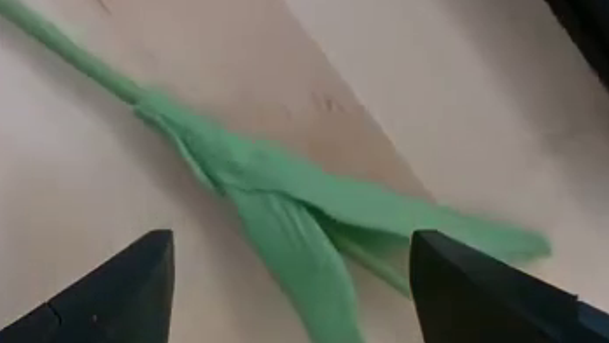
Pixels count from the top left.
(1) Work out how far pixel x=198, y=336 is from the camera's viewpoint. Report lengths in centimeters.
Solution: Looks like 14.0 cm.
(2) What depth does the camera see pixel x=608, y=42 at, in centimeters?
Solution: Close to 14.2 cm.
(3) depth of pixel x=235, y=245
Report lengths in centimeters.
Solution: The depth is 13.9 cm.
